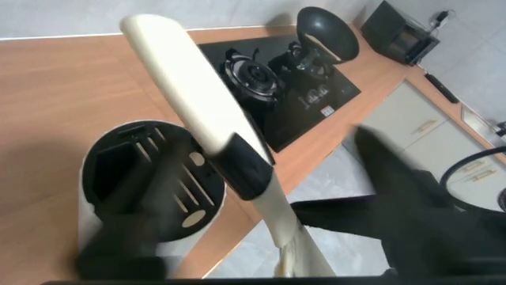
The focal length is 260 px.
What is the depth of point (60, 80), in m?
0.49
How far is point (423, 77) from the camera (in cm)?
171.8
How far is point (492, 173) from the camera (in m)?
1.60
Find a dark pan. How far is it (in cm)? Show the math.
Pixel: (328, 32)
Edges: (297, 18), (358, 52)
Apparent size = sqrt((358 - 297)^2 + (52 - 18)^2) = 70 px
True size: about 26.7 cm
Distance from the camera = focal length * true size / apparent size = 260 * 26.7 / 70 = 99.2 cm
